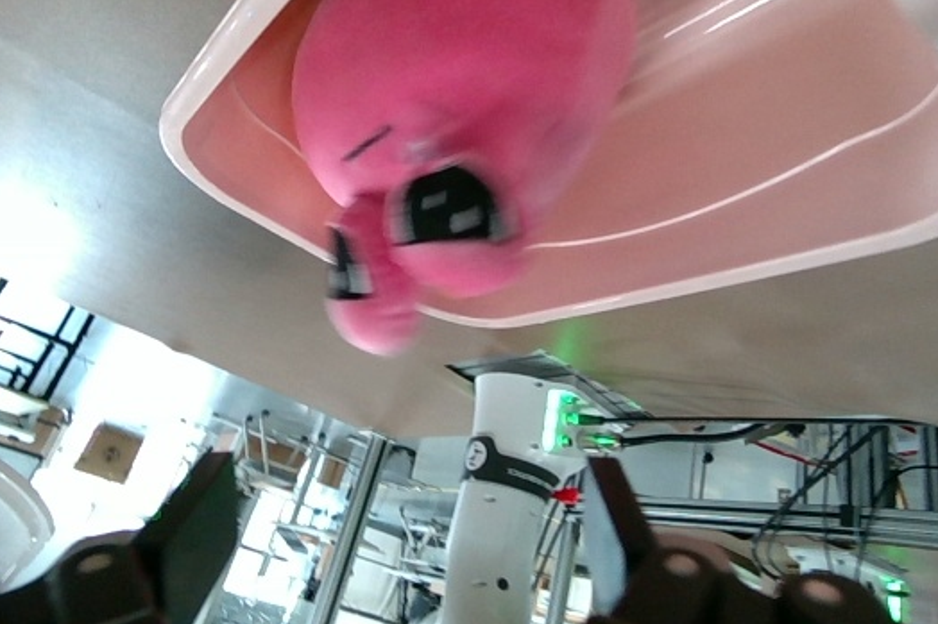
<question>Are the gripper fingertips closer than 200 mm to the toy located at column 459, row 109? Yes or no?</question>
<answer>Yes.</answer>
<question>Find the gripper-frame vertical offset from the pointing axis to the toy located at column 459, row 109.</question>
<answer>Up by 92 mm.</answer>
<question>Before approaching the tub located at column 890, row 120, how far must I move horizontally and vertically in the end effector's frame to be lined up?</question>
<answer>Right by 187 mm / up by 90 mm.</answer>
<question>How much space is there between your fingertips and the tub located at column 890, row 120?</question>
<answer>Roughly 244 mm.</answer>
